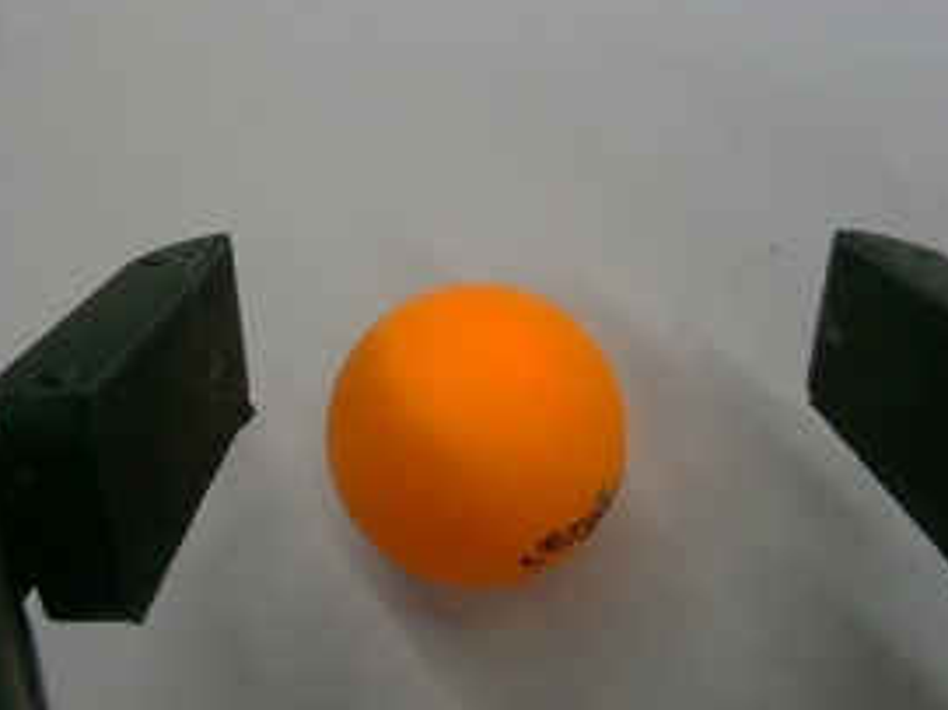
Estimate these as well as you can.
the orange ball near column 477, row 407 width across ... 37 mm.
